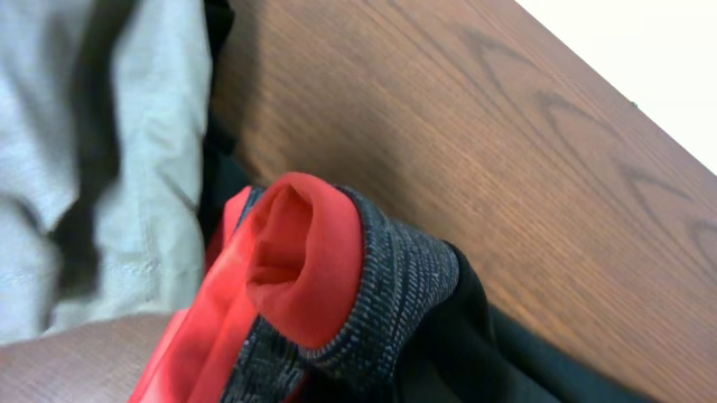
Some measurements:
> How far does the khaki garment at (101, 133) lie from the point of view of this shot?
4.7 in
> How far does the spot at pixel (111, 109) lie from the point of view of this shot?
4.7 in
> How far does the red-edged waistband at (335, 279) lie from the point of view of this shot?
2.7 in
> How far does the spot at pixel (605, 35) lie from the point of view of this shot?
13.9 in
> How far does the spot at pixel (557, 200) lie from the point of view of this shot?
11.8 in
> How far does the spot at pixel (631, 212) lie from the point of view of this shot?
13.1 in
